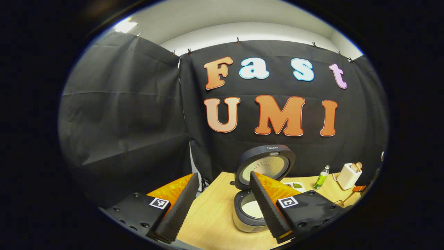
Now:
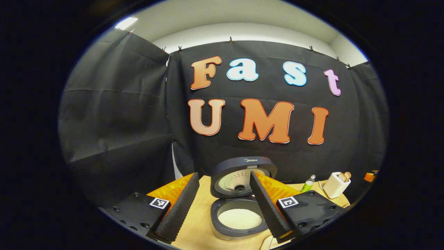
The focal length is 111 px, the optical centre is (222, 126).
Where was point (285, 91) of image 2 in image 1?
[295, 86]
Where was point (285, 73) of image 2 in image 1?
[294, 70]
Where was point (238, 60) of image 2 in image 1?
[248, 59]
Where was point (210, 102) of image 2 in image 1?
[226, 100]
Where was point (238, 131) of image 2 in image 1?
[254, 127]
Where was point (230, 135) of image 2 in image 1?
[246, 131]
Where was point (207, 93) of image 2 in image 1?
[222, 92]
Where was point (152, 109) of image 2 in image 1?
[169, 110]
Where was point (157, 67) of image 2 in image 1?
[170, 69]
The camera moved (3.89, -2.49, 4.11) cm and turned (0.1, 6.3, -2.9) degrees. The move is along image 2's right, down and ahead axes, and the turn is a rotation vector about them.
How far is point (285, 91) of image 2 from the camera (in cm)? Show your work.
Match in image 1: (295, 86)
Lens distortion: too large to triangulate
Depth by eye ~ 66.0 cm
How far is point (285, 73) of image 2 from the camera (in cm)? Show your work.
Match in image 1: (294, 70)
Lens distortion: too large to triangulate
Depth by eye ~ 64.0 cm
